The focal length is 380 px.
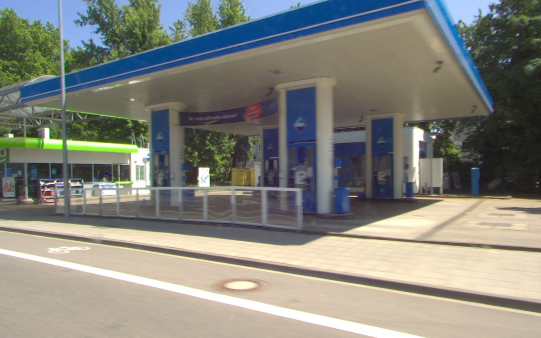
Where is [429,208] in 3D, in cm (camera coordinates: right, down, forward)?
(736, 175, 1712)

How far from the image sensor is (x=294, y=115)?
13.9 m

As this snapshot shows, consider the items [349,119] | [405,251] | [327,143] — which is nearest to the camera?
[405,251]

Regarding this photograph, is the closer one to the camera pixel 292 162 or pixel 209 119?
pixel 292 162

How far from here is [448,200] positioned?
21411 millimetres

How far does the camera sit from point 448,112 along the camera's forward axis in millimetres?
20278

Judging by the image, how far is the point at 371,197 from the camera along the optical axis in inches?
842

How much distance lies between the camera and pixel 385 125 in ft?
68.7

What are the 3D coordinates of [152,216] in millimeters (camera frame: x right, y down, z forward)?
(-4505, 1736, 14658)

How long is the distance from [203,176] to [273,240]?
30.1m

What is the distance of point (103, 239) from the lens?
975 centimetres

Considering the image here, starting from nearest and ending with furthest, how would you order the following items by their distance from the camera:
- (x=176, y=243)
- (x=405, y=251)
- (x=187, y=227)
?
1. (x=405, y=251)
2. (x=176, y=243)
3. (x=187, y=227)

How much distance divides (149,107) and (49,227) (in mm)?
7776

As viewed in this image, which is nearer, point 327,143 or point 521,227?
point 521,227

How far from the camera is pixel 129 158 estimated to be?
1267 inches

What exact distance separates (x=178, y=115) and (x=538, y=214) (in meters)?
15.5

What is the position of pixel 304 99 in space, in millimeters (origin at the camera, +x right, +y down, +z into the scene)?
(1225, -2409, 13634)

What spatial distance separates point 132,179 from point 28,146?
8.53m

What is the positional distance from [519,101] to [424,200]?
14035mm

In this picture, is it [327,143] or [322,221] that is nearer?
[322,221]

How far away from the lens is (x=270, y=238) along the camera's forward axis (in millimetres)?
9030

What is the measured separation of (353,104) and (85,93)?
38.5 feet

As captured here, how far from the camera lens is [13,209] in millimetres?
19922
